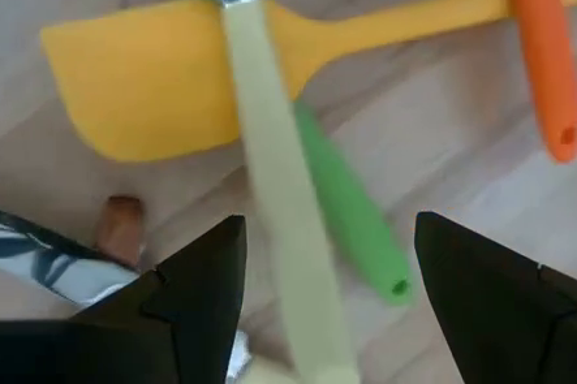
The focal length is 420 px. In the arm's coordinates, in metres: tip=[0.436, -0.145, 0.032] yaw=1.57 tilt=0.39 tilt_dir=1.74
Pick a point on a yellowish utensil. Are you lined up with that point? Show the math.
Yellowish utensil: pixel (138, 59)
Where the gripper would land: (327, 227)
Offset right in the picture ≈ -0.042 m
Offset up in the picture ≈ 0.043 m
Picture right, in the arm's axes = (cos(yaw), sin(yaw)) = (cos(1.57), sin(1.57)) = (0.001, 1.000)
Picture up, in the arm's axes = (-sin(yaw), cos(yaw)) = (-1.000, 0.001)
Move = offset right × picture right + offset up × picture up = -0.042 × (0.001, 1.000) + 0.043 × (-1.000, 0.001) = (-0.043, -0.042) m
Goal = tip + move = (0.436, -0.145) + (-0.043, -0.042) = (0.393, -0.187) m
Length of the move = √((-0.043)² + (-0.042)²) = 0.060 m
Lined up (within 0.02 m)? 0.060 ≥ 0.02, so no
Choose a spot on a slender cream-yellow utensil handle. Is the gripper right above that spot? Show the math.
Slender cream-yellow utensil handle: pixel (280, 180)
Where the gripper would land: (327, 227)
Offset right in the picture ≈ -0.014 m
Offset up in the picture ≈ 0.016 m
Picture right, in the arm's axes = (cos(yaw), sin(yaw)) = (cos(1.57), sin(1.57)) = (0.001, 1.000)
Picture up, in the arm's axes = (-sin(yaw), cos(yaw)) = (-1.000, 0.001)
Move = offset right × picture right + offset up × picture up = -0.014 × (0.001, 1.000) + 0.016 × (-1.000, 0.001) = (-0.016, -0.014) m
Goal = tip + move = (0.436, -0.145) + (-0.016, -0.014) = (0.420, -0.159) m
Length of the move = √((-0.016)² + (-0.014)²) = 0.021 m
Lined up (within 0.02 m)? 0.021 ≥ 0.02, so no
